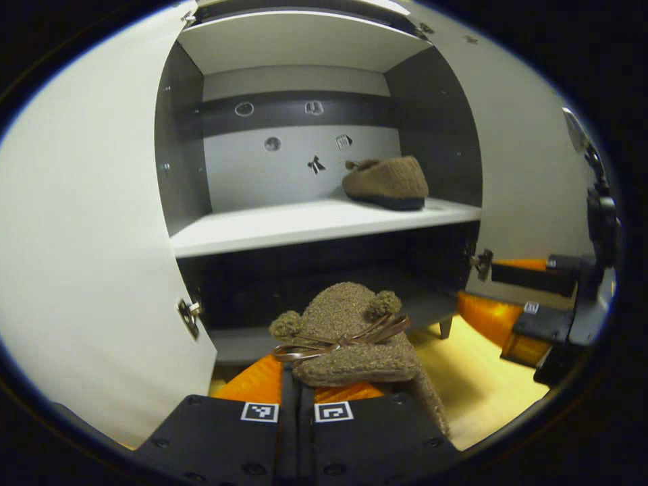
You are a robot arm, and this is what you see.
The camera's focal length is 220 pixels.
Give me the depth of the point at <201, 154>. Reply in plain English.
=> In camera coordinates, the point at <201, 154> has a depth of 372 millimetres.
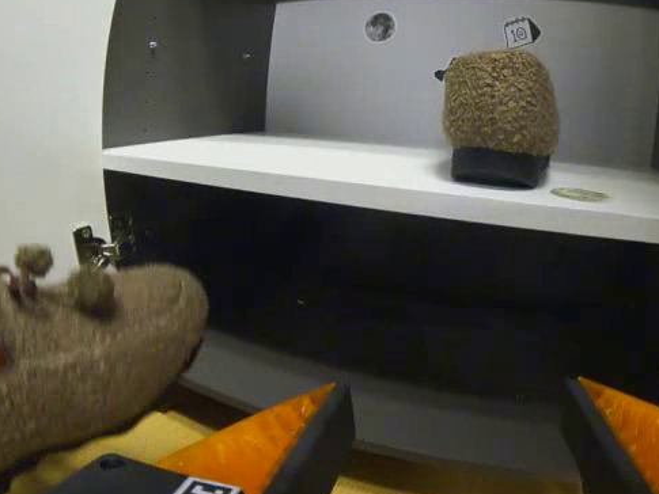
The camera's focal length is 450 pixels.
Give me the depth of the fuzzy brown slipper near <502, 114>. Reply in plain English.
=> In camera coordinates, the fuzzy brown slipper near <502, 114> has a depth of 197 millimetres.
